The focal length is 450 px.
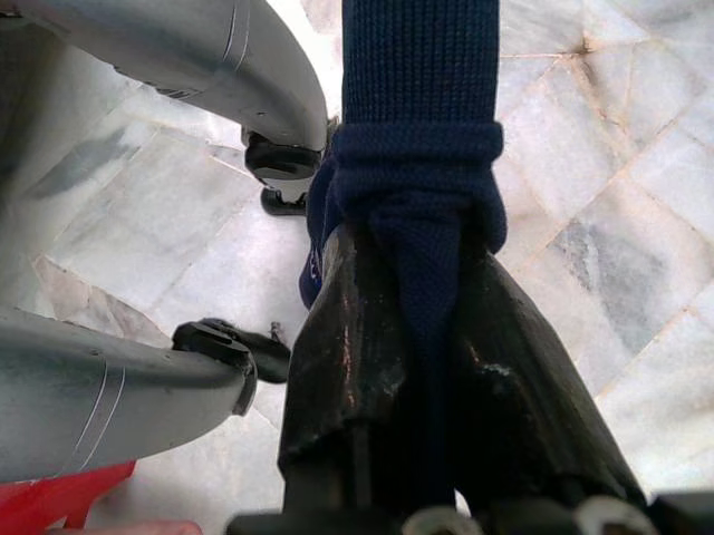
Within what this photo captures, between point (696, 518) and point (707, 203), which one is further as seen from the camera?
point (707, 203)

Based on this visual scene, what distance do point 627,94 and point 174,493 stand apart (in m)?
1.080

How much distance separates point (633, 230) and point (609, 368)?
0.821 ft

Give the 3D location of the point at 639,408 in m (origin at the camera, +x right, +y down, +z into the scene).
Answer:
(0.477, 0.245, 0.749)

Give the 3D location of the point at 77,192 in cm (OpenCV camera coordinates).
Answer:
(-52.2, -13.2, 83.7)

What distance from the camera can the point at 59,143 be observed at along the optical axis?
0.859 meters

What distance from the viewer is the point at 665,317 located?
0.772 m

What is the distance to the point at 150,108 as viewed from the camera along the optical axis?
33.79 inches

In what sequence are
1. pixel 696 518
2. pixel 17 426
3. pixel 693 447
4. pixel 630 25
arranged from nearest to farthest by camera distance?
pixel 696 518
pixel 17 426
pixel 693 447
pixel 630 25

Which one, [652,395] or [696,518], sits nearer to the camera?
[696,518]

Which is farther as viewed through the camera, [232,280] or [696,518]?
[232,280]

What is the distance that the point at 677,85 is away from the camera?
840mm

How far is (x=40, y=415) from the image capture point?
0.805ft

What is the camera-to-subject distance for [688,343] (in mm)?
763

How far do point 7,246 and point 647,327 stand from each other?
3.804 ft

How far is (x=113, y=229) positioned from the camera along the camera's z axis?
81.7 centimetres

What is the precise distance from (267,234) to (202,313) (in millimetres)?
178

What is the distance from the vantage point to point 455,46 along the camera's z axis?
0.066 metres

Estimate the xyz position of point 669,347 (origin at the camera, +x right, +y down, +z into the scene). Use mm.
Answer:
(538, 145, 763)

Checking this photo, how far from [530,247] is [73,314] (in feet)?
2.708

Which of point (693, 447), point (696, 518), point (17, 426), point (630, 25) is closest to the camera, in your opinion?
point (696, 518)

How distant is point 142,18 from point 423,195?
250mm

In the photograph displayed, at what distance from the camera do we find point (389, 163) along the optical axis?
69 millimetres
